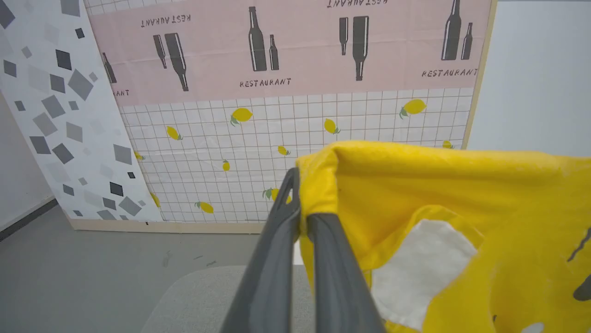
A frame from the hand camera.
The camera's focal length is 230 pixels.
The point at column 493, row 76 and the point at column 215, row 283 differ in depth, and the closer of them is the point at column 215, row 283.
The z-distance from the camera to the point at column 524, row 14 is 73.5 cm.
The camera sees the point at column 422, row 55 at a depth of 67.0 cm.
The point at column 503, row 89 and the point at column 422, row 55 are 46.9 cm apart.
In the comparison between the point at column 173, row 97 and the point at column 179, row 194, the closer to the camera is the point at column 173, row 97.
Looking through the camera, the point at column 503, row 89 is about 84.8 cm away.
